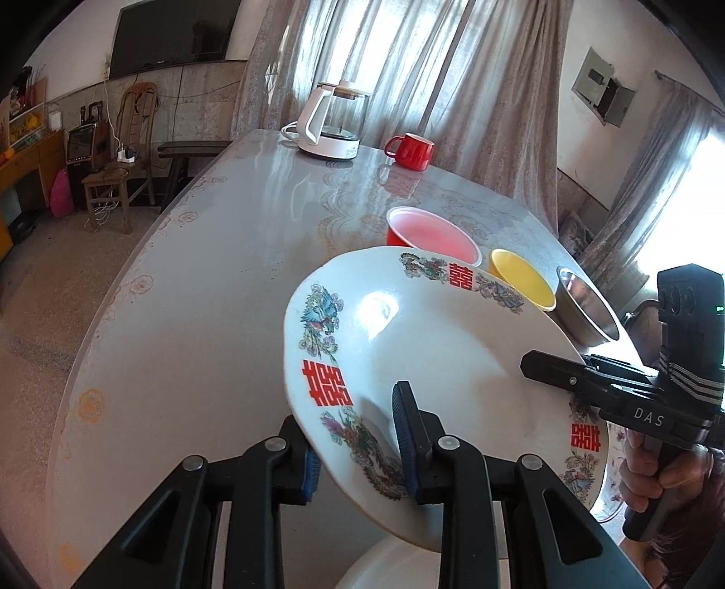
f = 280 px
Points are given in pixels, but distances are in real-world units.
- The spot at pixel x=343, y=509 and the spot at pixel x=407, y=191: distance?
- Roughly 52.8 cm.
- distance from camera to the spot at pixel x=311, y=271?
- Roughly 27.1 cm.
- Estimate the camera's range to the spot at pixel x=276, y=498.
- Roughly 6.4 cm.
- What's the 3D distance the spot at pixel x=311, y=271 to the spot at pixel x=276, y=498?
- Roughly 22.9 cm.
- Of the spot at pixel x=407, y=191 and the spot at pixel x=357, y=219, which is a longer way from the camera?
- The spot at pixel x=407, y=191.
